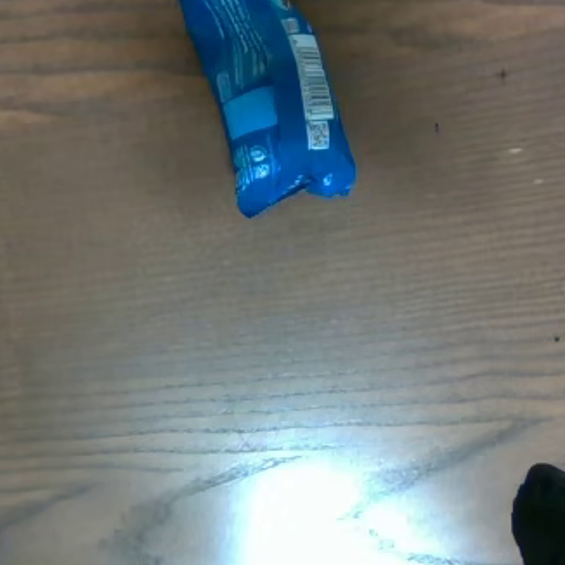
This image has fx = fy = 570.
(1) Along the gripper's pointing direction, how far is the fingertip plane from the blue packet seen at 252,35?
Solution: The axial distance from the jaws to the blue packet seen at 252,35 is 18.6 centimeters.
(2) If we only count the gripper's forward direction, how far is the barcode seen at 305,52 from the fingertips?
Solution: The fingertips would draw level with the barcode seen at 305,52 after a forward move of 18.3 centimeters.
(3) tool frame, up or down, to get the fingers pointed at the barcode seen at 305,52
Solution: For pointing at the barcode seen at 305,52, the required vertical shift in gripper coordinates is up.
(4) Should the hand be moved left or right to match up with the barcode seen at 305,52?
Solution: Aligning the TCP with the barcode seen at 305,52 requires a shift to the right.
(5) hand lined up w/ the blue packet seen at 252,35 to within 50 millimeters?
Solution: No
